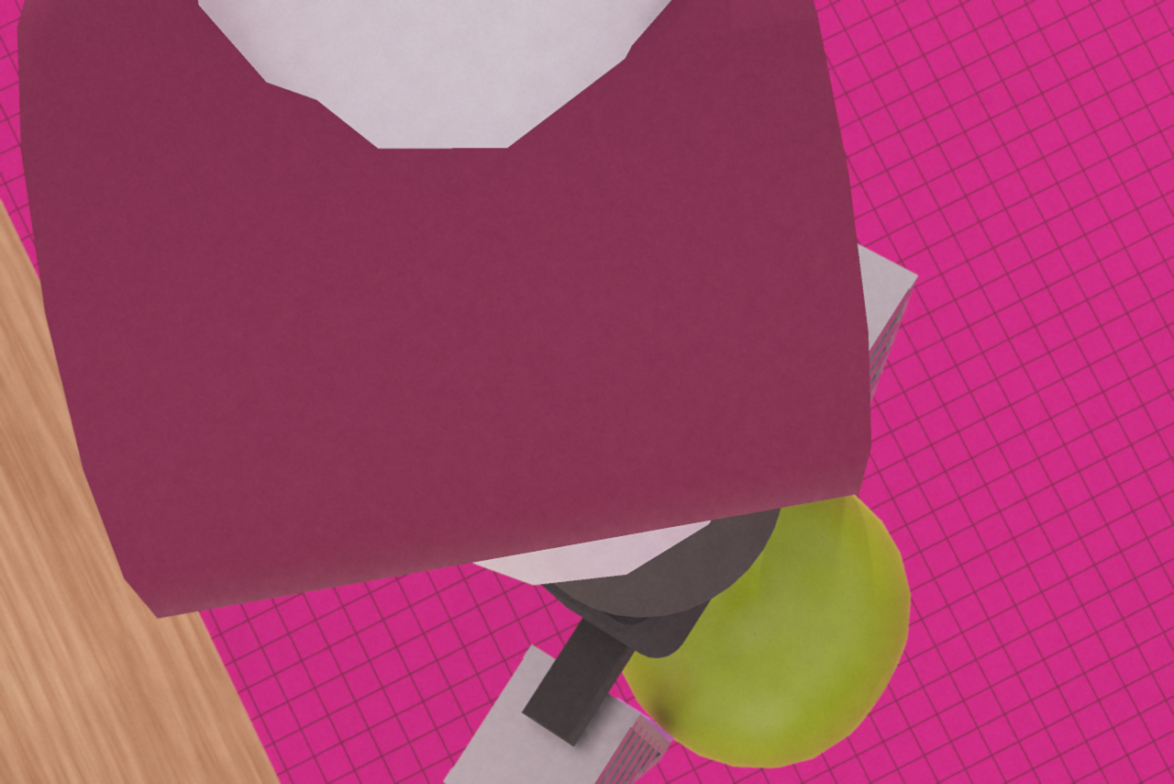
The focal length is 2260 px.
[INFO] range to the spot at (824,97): 29.2 centimetres.
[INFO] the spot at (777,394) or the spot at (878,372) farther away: The spot at (878,372).
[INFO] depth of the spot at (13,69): 83.8 centimetres.
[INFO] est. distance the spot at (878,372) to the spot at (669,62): 24.7 centimetres.
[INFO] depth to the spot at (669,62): 29.3 centimetres.
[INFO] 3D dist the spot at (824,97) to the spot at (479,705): 54.4 centimetres.
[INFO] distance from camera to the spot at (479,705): 81.0 centimetres.
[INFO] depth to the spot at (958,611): 81.5 centimetres.
